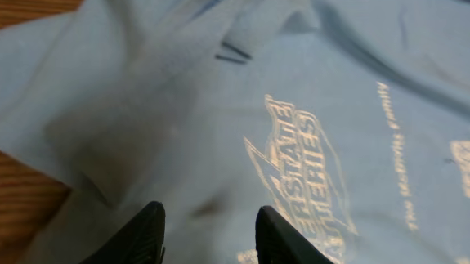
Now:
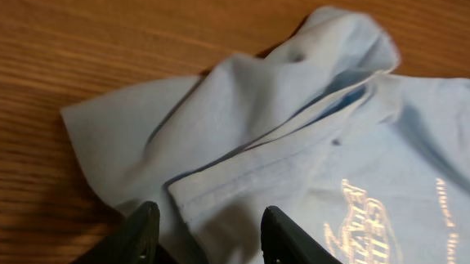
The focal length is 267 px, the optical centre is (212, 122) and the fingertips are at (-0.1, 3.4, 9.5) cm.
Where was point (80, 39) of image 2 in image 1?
out of view
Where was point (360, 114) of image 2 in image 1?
[252, 14]
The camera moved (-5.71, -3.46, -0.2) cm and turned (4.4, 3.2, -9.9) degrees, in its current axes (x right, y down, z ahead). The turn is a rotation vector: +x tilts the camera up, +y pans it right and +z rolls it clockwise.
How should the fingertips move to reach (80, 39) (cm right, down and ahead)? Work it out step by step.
Match in image 1: out of view, so can't triangulate
Estimated depth ≈ 13.1 cm
Right of the camera = (x − centre x) × depth / focal length = (80 − 212) × 13.1 / 267 = -6.5 cm
Down from the camera = (y − centre y) × depth / focal length = (39 − 122) × 13.1 / 267 = -4.1 cm
Offset = (right, down, depth) − fingertips = (-6.5, -4.1, 13.1) − (-0.1, 3.4, 9.5) = (-6.4, -7.5, 3.6) cm
Is that point where the fingertips would close? no
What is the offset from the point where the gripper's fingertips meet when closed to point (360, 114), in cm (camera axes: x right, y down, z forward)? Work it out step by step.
Match in image 1: (252, 14)
Lens distortion: small
Without the rotation = (252, 14) rotated by (-4.4, -3.2, 9.9) degrees = (252, 45)
Parallax in x = 252 − 360 = -108 px
Pixels from centre = 252 − 212 = 40 px
Depth = (focal length × move right − pixels from centre × move ahead) / parallax = (267 × (-5.71) − 40 × (-0.2)) / (-108) = (-1524.57 − (-8)) / (-108) = -1516.57 / (-108) = 14.0 cm
Right of the camera ≈ 7.9 cm
Down from the camera ≈ -0.5 cm
Offset = (right, down, depth) − fingertips = (7.9, -0.5, 14.0) − (-0.1, 3.4, 9.5) = (8.0, -3.9, 4.5) cm
Is that point where the fingertips would close? no
